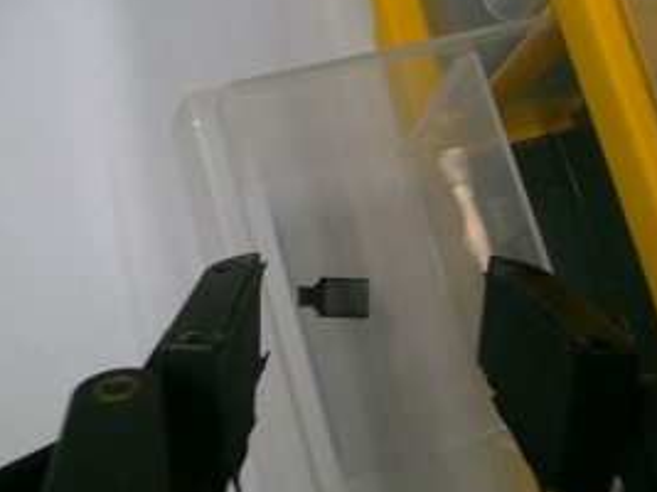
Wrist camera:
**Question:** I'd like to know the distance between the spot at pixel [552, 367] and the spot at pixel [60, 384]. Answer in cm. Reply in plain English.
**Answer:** distance from the spot at pixel [552, 367] to the spot at pixel [60, 384] is roughly 19.0 cm

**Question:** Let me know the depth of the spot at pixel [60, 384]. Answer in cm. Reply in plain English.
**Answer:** The range from the camera to the spot at pixel [60, 384] is 20.4 cm.

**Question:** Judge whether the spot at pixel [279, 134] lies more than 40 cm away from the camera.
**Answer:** nope

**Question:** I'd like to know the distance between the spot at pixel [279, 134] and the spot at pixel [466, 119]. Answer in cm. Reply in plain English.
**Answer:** The estimated distance from the spot at pixel [466, 119] to the spot at pixel [279, 134] is 5.7 cm.

